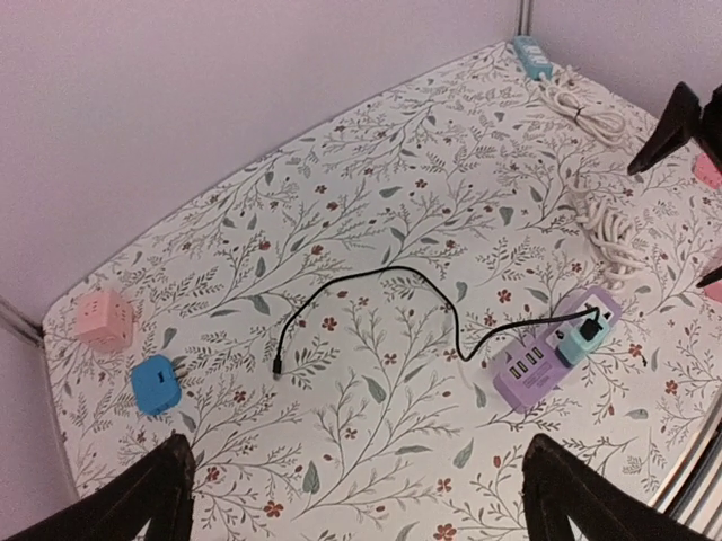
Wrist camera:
- real distance the plug @ (580, 336) to the spot at pixel (122, 214): 61 cm
- the spot at pixel (122, 214) observed depth: 51 cm
- point-to-point distance the pink cube @ (102, 318)–the spot at pixel (436, 380): 40 cm
- camera range to the plug @ (580, 336): 29 cm
